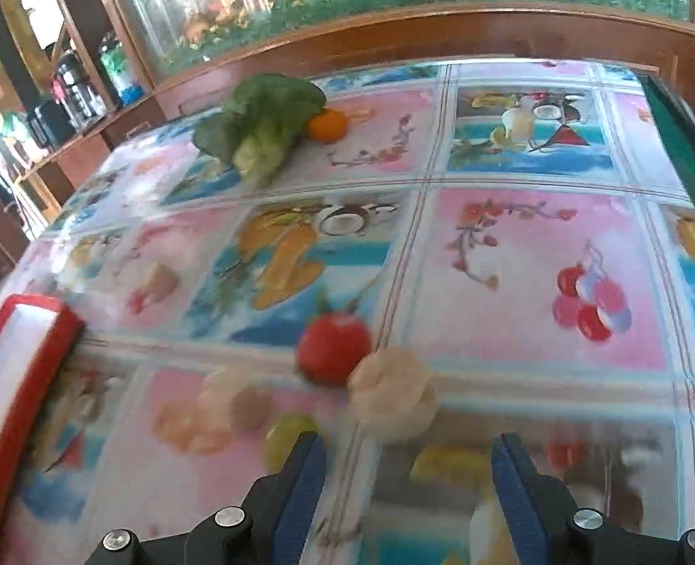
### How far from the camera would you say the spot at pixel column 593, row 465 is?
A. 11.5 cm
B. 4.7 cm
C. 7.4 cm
A.

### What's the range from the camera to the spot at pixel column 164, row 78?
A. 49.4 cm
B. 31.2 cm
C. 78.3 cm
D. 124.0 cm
D.

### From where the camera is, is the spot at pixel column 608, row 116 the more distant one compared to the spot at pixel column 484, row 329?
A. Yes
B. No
A.

